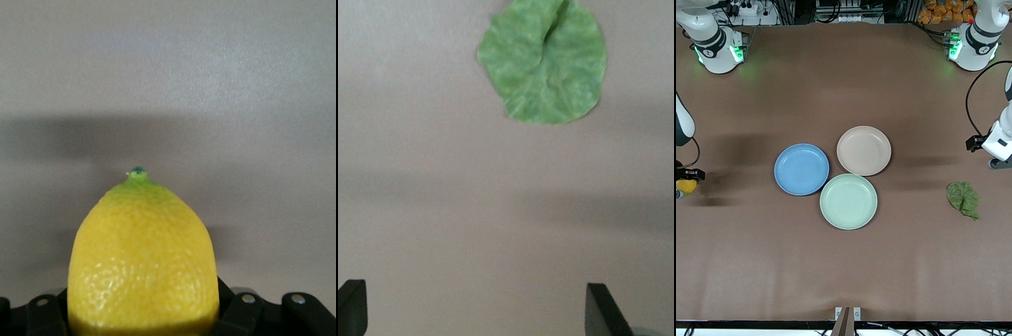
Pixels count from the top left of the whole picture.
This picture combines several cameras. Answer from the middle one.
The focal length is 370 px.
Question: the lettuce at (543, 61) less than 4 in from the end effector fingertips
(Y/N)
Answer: N.

